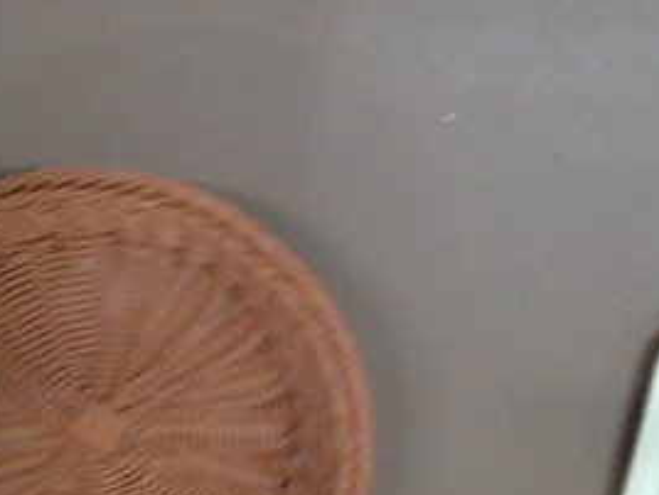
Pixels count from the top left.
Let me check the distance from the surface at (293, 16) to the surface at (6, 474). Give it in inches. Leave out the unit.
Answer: 11.8
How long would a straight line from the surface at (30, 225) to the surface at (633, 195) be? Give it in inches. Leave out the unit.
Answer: 12.8
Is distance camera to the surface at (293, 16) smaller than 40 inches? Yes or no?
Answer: yes
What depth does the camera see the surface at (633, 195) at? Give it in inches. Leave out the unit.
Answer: 21.4
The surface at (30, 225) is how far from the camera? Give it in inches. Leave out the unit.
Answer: 19.0
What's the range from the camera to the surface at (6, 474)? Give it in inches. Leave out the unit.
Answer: 20.5
